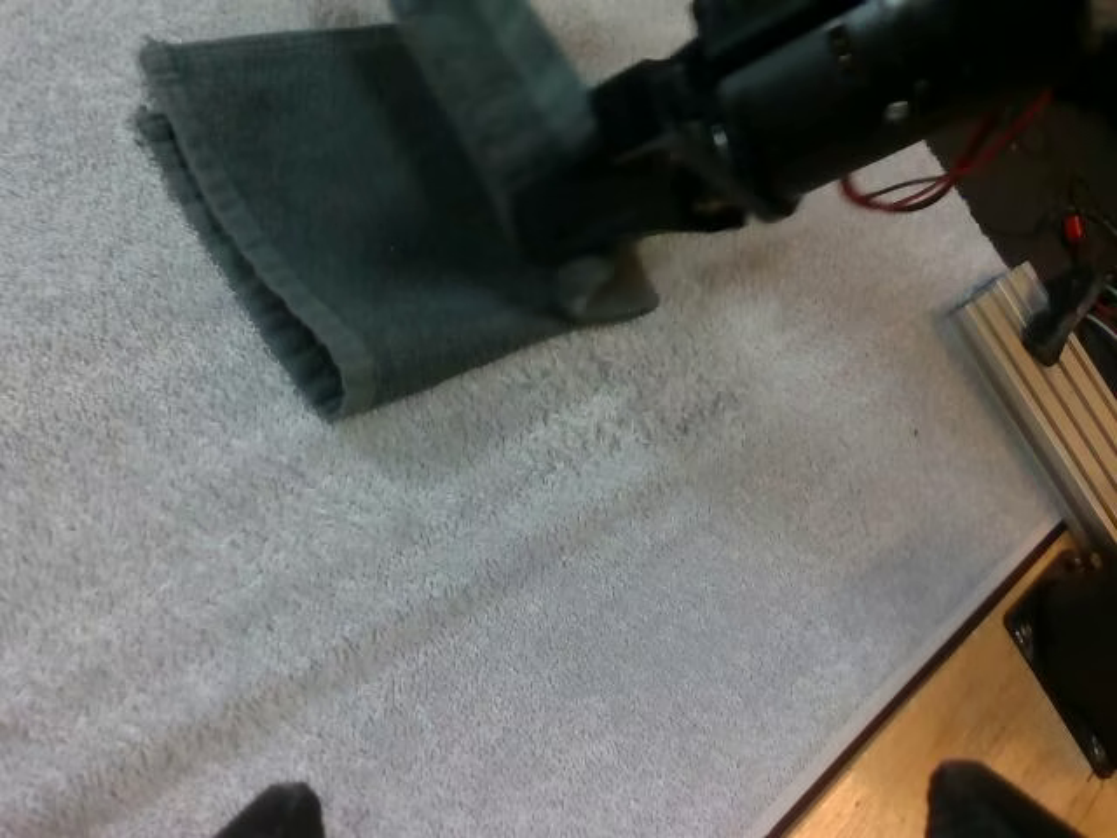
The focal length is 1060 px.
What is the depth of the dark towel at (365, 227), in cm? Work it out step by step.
Physical size ≈ 14.4 cm
Endpoints: (189, 46), (493, 358)
Size in the image = √((493 − 189)² + (358 − 46)²) = 436 px
Distance from the camera = focal length × physical size ÷ size in the image = 1060 × 14.4 ÷ 436 = 35.0 cm
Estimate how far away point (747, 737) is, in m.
0.400
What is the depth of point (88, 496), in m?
0.299
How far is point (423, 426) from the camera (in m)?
0.364
